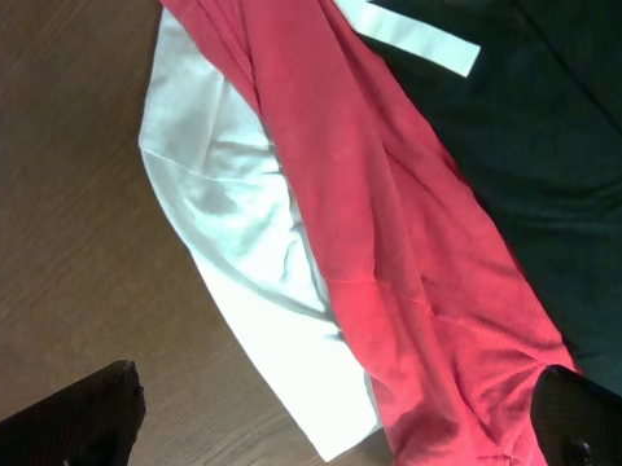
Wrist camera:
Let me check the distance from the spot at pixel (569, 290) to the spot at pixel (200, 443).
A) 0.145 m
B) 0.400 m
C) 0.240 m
C)
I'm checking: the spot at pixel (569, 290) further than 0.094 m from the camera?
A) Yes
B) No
A)
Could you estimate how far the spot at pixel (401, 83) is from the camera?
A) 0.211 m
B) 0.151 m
A)
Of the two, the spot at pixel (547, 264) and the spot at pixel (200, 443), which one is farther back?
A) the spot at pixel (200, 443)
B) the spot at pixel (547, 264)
A)
